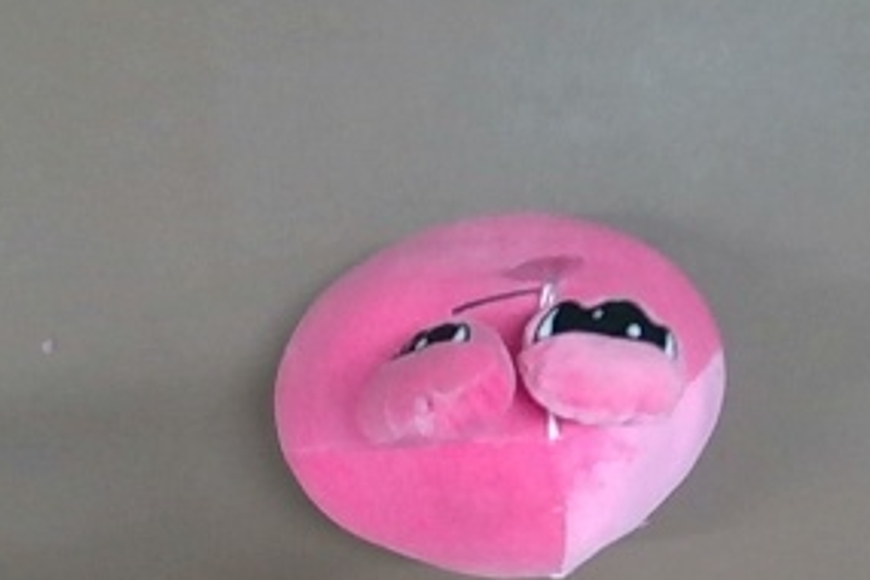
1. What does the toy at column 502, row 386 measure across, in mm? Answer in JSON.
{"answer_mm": 183}
